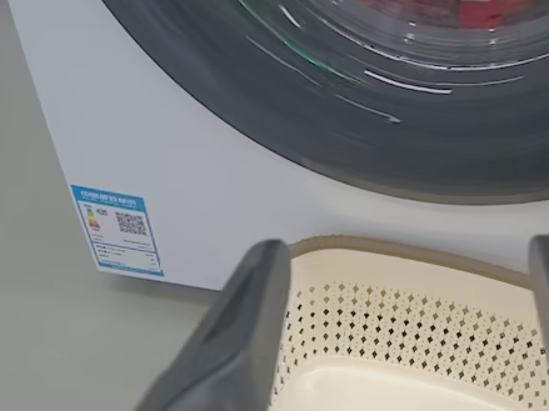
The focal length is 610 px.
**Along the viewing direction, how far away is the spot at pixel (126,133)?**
20.2 in

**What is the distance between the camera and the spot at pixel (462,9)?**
16.0 in

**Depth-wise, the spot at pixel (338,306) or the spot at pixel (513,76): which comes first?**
the spot at pixel (513,76)

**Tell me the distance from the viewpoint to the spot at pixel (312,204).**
20.1 in

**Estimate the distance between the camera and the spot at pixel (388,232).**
20.0 in

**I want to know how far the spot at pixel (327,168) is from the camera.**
16.9 in

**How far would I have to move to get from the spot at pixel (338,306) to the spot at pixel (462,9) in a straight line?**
10.8 in

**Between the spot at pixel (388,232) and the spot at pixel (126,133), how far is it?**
8.8 in

